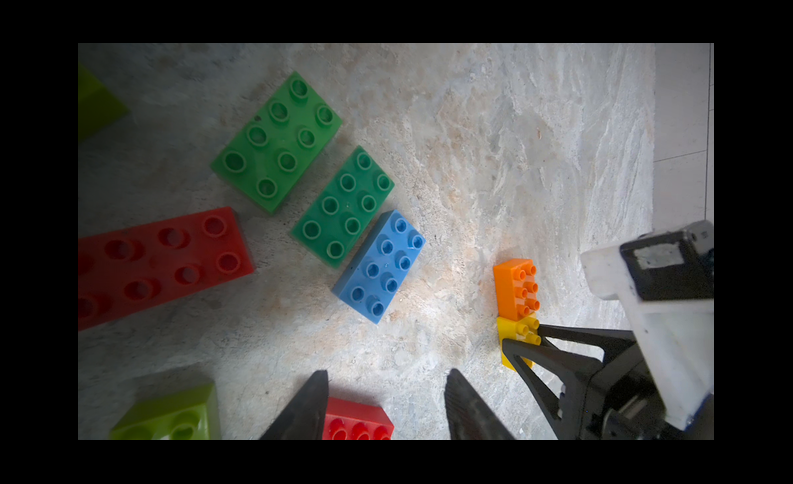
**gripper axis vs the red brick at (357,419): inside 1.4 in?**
Nope.

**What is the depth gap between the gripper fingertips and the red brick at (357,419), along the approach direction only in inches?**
0.6

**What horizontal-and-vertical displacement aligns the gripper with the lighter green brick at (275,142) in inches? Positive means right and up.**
(-2.1, 3.3)

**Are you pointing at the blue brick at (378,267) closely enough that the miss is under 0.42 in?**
Nope.

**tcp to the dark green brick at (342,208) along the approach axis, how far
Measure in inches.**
2.3

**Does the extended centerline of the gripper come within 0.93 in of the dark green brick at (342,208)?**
Nope.

